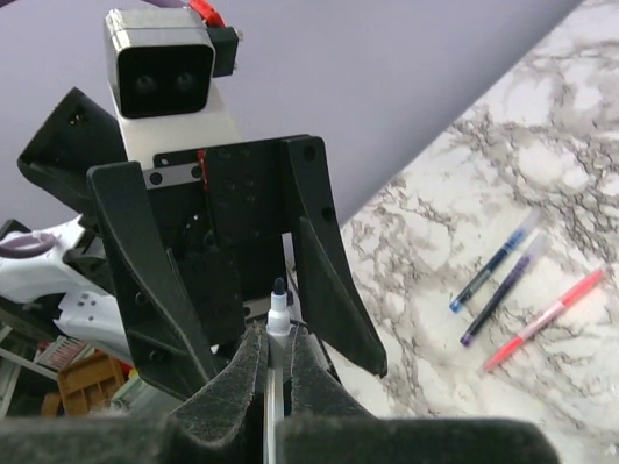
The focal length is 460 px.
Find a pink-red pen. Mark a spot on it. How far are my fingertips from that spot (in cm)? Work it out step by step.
Where the fingertips would meet: at (284, 337), depth: about 14.9 cm
Pink-red pen: at (580, 291), depth: about 41.6 cm
Ahead = object depth - fingertip depth = 41.6 - 14.9 = 26.7 cm
Right of the fingertips: about 26.1 cm
Down from the fingertips: about -0.7 cm
Straight-line distance = sqrt(ahead^2 + right^2 + down^2) = sqrt(26.7^2 + 26.1^2 + (-0.7)^2) = 37.3 cm
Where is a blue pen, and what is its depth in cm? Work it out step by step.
Pixel: (525, 228)
Edge pixels: (451, 309), (539, 213)
Apparent size = sqrt((539 - 451)^2 + (309 - 213)^2) = 130 px
True size: about 14.3 cm
Depth = focal length * true size / apparent size = 460 * 14.3 / 130 = 50.6 cm
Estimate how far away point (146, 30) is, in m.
0.184
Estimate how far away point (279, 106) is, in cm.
67.0
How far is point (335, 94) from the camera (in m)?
0.681
